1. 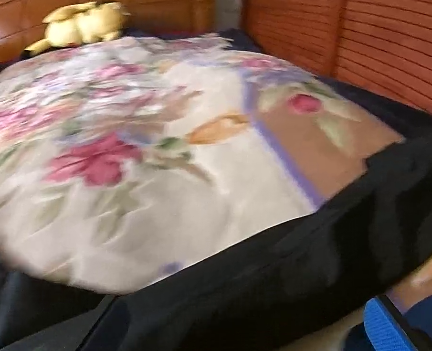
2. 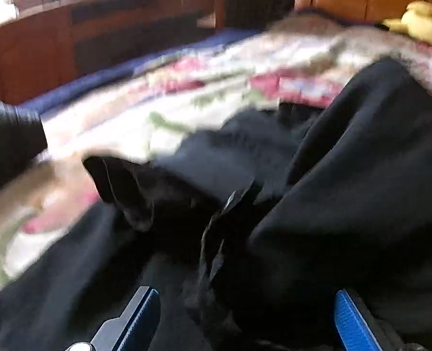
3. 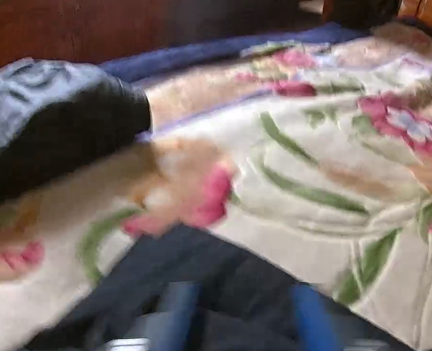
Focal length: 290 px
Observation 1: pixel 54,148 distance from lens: 29.4 cm
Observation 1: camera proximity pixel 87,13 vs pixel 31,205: pixel 31,205
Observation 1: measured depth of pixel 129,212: 19.4 cm
